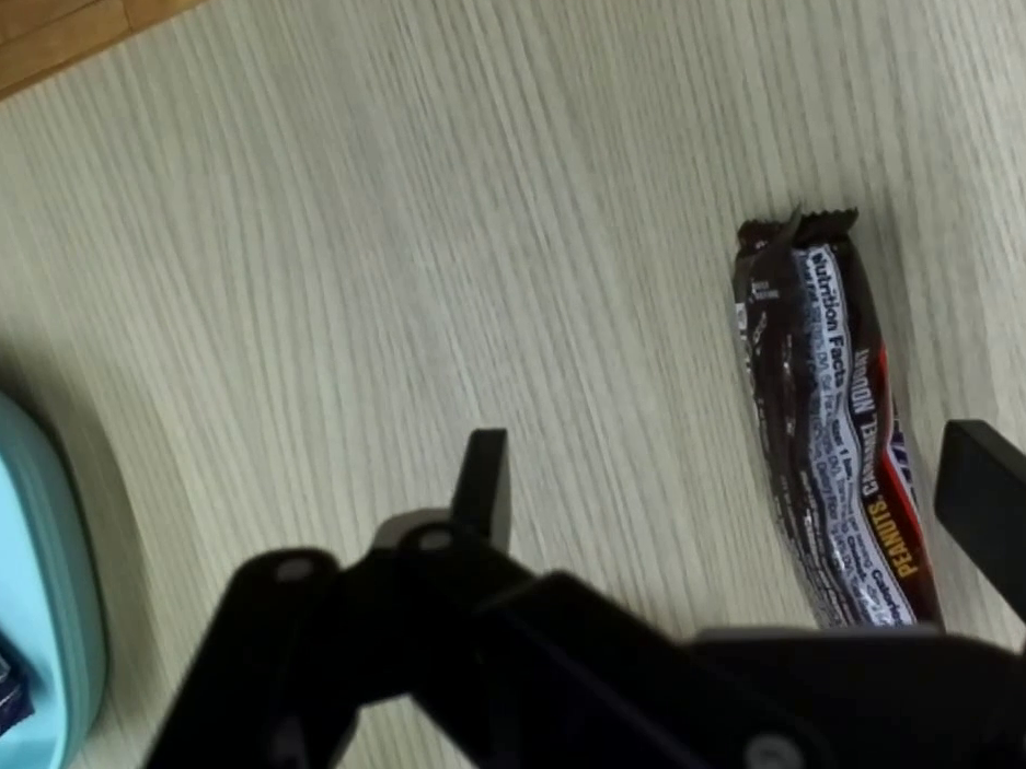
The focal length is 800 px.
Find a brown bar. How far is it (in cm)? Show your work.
Pixel: (837, 440)
Edges: (759, 439), (895, 411)
Apparent size = sqrt((895 - 759)^2 + (439 - 411)^2) = 139 px
Real size: about 3.4 cm
Depth = focal length * real size / apparent size = 800 * 3.4 / 139 = 19.6 cm
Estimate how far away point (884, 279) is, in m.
0.212
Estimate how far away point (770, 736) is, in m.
0.071
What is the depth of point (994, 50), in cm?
19.7
